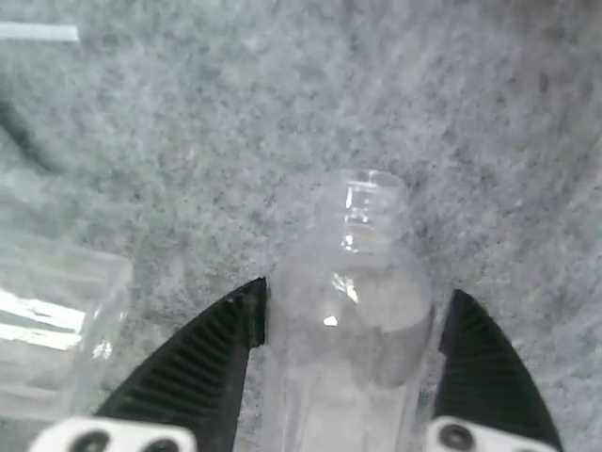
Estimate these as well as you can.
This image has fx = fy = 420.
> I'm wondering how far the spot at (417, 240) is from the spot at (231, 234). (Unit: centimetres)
Approximately 5.4 centimetres.
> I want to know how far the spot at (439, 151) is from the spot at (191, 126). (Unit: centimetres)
Approximately 6.6 centimetres.
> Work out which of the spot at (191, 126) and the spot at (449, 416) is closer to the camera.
The spot at (449, 416).
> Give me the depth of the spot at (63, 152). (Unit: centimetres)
Approximately 10.6 centimetres.
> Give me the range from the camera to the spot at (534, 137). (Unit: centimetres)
Approximately 11.8 centimetres.
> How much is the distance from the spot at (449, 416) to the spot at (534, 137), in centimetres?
Approximately 7.9 centimetres.
